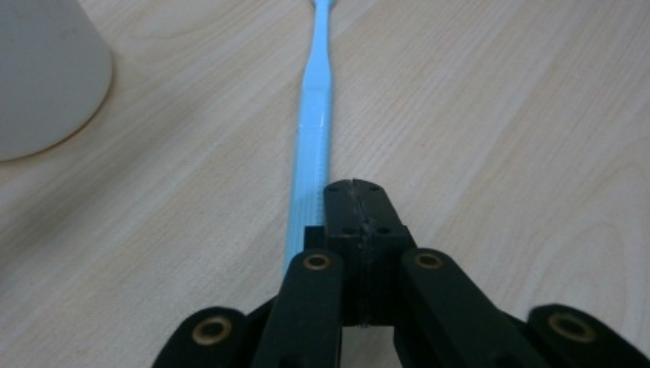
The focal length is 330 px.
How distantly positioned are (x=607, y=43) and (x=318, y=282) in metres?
0.180

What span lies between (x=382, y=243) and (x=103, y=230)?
0.092 meters

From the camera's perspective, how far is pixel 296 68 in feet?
0.456

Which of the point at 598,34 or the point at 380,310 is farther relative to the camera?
the point at 598,34

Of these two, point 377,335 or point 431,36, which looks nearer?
point 377,335

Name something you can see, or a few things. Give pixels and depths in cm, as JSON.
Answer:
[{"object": "handle", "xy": [311, 144], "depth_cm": 12.1}]

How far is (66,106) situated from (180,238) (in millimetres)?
60

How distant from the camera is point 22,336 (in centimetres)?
9.4

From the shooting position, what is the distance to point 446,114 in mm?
132

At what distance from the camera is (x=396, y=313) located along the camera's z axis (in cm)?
7.5

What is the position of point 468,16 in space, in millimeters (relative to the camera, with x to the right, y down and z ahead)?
(69, -79, 156)

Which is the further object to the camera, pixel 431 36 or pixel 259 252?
pixel 431 36

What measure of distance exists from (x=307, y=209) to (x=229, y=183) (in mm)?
33

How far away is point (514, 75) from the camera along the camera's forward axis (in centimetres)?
14.1

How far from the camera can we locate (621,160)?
125mm

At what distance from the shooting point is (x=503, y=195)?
0.117 metres

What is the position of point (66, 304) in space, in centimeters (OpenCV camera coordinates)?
(-7.7, 3.6, 9.8)

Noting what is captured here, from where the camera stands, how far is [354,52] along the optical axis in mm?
143
